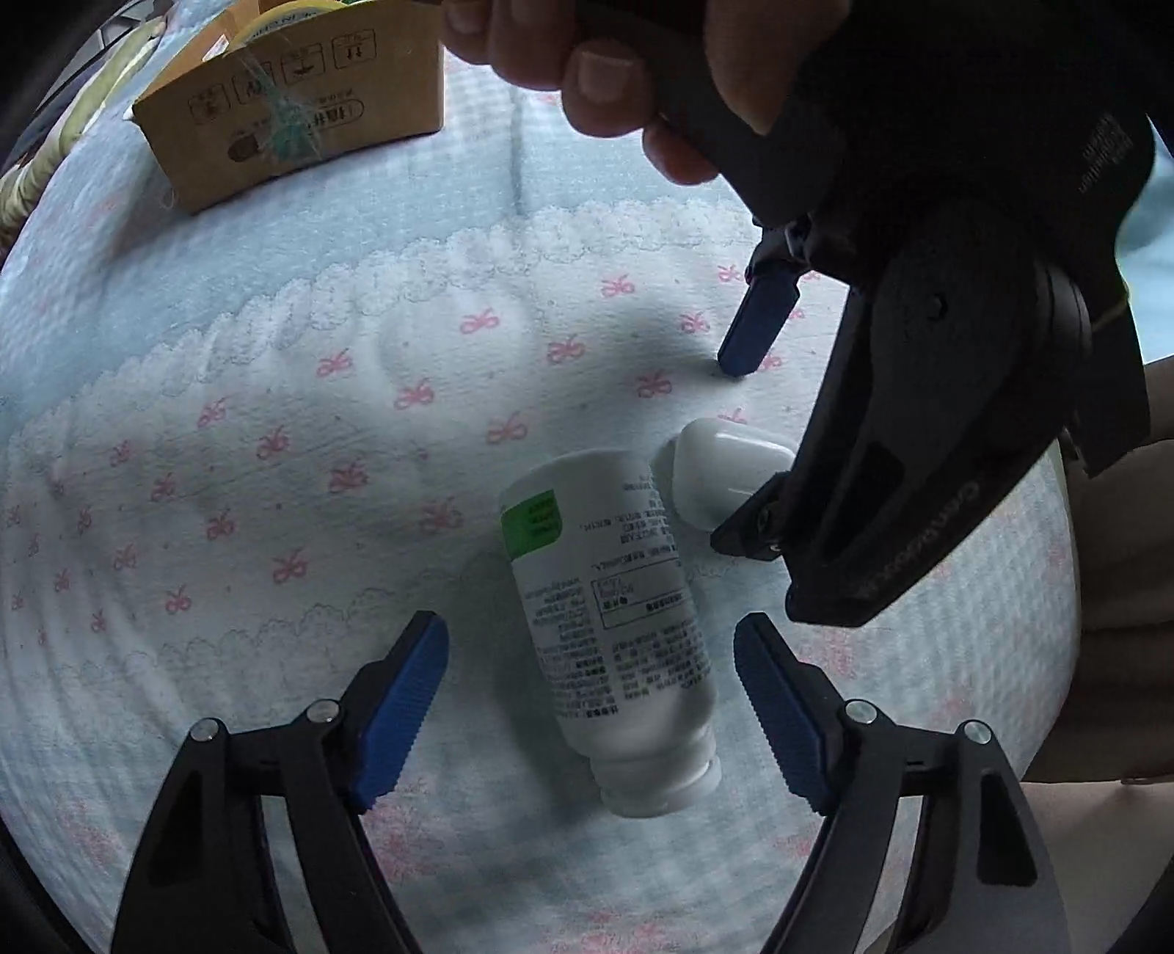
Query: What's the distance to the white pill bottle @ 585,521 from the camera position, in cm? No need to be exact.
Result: 11 centimeters from the camera.
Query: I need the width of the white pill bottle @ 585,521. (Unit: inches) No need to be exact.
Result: 2 inches wide.
